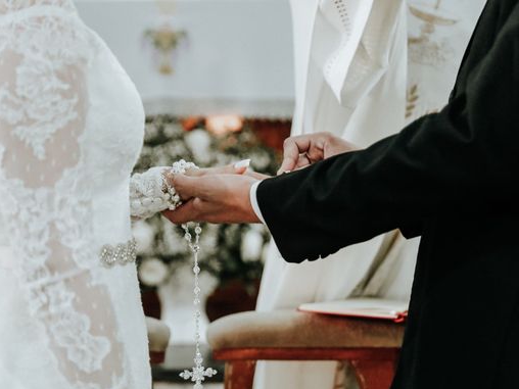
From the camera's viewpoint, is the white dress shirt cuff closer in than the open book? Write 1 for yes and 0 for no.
1
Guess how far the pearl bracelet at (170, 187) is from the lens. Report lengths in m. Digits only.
2.18
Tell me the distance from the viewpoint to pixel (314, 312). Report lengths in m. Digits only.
2.62
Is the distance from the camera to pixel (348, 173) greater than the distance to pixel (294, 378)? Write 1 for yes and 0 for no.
0
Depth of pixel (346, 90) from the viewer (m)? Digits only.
2.73
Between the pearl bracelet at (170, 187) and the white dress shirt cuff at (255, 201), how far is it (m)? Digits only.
0.24
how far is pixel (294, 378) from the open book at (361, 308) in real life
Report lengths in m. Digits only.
0.33
